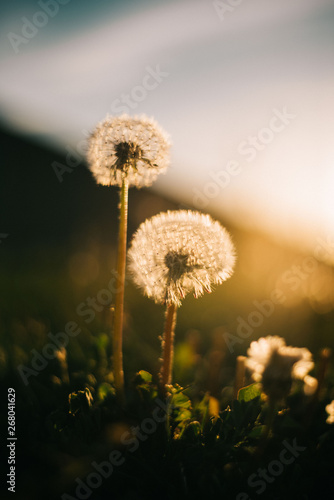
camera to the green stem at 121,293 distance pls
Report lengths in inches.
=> around 7.6 in
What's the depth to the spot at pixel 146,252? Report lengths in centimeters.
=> around 21.0 cm
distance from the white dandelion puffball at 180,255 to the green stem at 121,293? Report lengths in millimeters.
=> around 34 mm
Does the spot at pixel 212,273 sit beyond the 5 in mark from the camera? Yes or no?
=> yes
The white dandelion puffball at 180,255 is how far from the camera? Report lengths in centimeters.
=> around 20.8 cm
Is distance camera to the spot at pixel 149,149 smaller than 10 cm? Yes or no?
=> no
